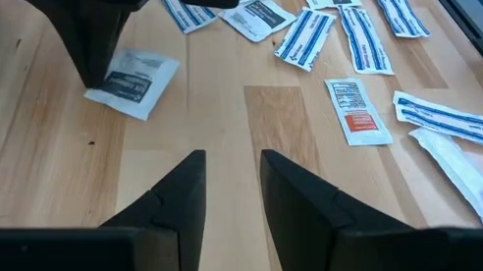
Q: Is moving the gripper left a move toward the white packet at (366, 132)?
Options: No | Yes
A: No
Q: If you use the blue-striped packet at (482, 129) as a reference, is the bandage packet at (407, 27) on the left or the right in the photo?
Options: left | right
A: left
Q: Would a 15 cm advance of the gripper leave its fingertips short of the spot where they're even with the bandage packet at (407, 27)?
Options: Yes | No
A: Yes
Q: If the bandage packet at (407, 27) is your reference, is the blue-striped packet at (482, 129) up or down in this image?
Options: down | up
A: down
Q: In the image, should the bandage packet at (407, 27) move up or down to reach the white packet at (366, 132)?
Options: up | down
A: down
